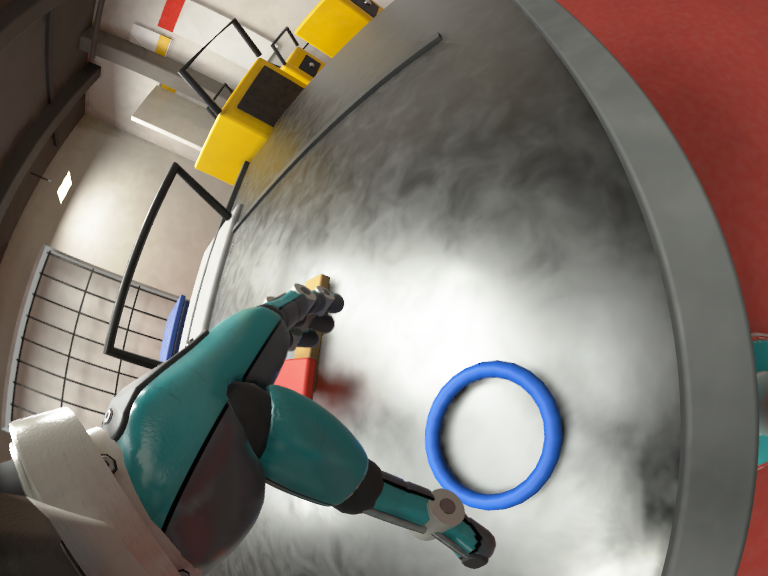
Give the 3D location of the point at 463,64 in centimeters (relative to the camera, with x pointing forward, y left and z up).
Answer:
(41.4, -13.0, 36.4)

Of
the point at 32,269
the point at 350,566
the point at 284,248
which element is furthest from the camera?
the point at 32,269

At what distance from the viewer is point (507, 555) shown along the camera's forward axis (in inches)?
6.67

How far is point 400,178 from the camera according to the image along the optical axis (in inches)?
17.13

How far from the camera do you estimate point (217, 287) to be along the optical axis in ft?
3.874

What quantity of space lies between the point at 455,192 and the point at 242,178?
1.747 meters

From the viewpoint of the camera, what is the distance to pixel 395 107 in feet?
1.733

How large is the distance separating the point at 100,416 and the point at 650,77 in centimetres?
718.5

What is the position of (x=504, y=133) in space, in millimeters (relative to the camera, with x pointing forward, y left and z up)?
(312, -137, 176)

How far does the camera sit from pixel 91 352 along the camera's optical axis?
11.720 ft

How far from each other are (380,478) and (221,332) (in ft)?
0.161

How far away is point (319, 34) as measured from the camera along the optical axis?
1911 millimetres

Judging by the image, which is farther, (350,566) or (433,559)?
(350,566)

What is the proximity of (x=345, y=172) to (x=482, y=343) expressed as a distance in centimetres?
45.2

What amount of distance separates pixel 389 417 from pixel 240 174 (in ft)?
6.038

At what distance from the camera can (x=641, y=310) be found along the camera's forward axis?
0.168 meters

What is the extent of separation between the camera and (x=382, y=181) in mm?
469

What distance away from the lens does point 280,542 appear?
14.77 inches

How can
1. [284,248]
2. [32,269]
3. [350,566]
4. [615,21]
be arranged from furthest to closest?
[32,269]
[615,21]
[284,248]
[350,566]

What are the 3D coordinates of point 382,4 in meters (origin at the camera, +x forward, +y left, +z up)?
(2.658, 0.018, 3.330)

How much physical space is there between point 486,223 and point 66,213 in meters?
6.374

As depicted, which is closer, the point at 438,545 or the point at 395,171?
the point at 438,545

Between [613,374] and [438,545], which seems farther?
[438,545]
